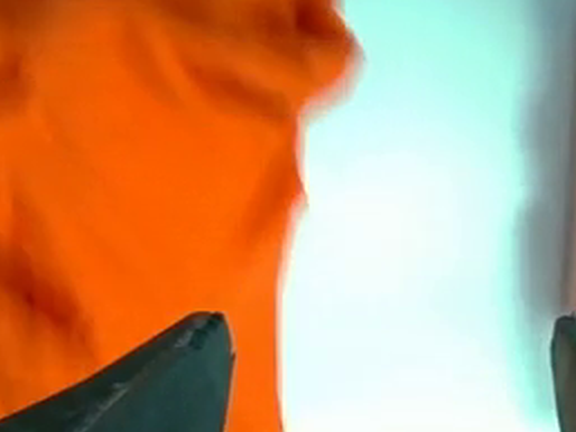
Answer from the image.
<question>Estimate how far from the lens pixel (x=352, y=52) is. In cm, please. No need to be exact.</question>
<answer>40 cm.</answer>
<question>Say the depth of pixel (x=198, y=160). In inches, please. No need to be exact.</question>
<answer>15 in.</answer>
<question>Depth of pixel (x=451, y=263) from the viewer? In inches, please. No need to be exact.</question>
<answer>21 in.</answer>
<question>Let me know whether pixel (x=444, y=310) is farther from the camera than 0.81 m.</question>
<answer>No.</answer>
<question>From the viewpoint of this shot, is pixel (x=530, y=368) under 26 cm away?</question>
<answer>No.</answer>
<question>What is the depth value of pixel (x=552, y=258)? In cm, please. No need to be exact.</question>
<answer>64 cm.</answer>
